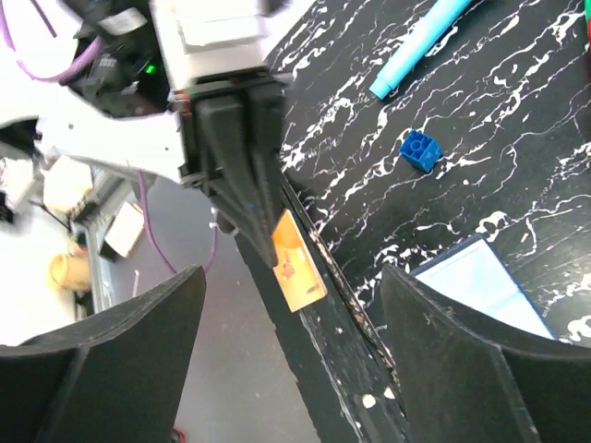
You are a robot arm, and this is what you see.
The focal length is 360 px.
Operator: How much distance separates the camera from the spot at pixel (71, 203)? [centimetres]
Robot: 101.7 cm
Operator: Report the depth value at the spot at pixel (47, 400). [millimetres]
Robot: 55 mm
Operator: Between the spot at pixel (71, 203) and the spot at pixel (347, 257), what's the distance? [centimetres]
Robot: 88.1 cm
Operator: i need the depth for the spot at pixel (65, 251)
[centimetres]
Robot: 269.0 cm
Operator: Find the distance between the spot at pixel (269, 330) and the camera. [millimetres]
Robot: 552 mm
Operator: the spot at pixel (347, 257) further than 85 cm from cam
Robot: no
